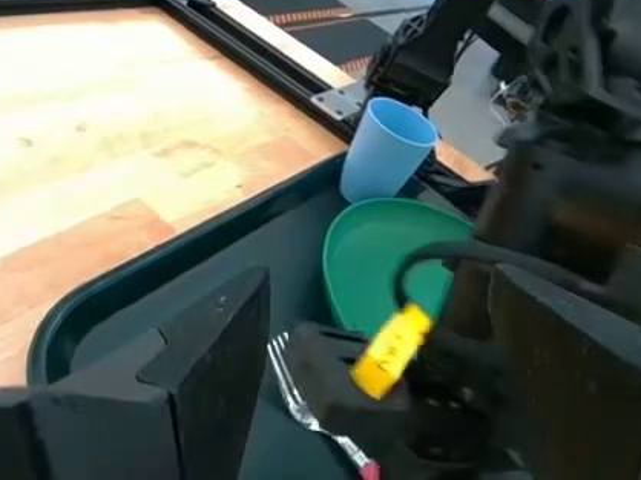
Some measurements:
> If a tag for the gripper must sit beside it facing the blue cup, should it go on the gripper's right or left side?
Right.
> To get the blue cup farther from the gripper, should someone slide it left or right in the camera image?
Right.
